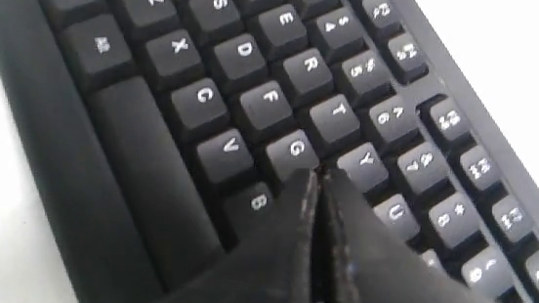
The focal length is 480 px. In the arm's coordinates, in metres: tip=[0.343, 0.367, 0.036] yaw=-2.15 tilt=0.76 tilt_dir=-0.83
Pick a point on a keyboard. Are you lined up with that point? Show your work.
Keyboard: pixel (215, 46)
Where the gripper would land if it went straight down: (293, 238)
Gap right in the image ≈ -0.029 m
Gap up in the image ≈ 0.061 m
Image right, in the arm's axes = (cos(yaw), sin(yaw)) = (cos(-2.15), sin(-2.15)) = (-0.547, -0.837)
Image up, in the arm's axes = (-sin(yaw), cos(yaw)) = (0.837, -0.547)
Move = gap right * image right + gap up * image up = -0.029 * (-0.547, -0.837) + 0.061 * (0.837, -0.547) = (0.067, -0.009) m
Goal = tip + move = (0.343, 0.367) + (0.067, -0.009) = (0.410, 0.358) m
Length of the move = sqrt(0.067^2 + (-0.009)^2) = 0.068 m
Lined up (within 0.02 m)? 0.068 >= 0.02, so no
